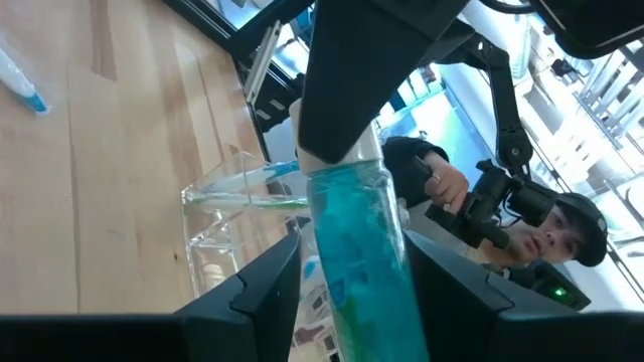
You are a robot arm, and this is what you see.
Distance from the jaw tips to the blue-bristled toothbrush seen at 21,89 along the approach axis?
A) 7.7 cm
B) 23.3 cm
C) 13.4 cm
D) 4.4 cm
C
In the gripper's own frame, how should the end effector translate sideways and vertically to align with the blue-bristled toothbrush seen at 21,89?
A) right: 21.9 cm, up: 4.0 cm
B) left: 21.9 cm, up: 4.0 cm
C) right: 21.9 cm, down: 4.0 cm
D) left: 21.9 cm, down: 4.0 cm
B
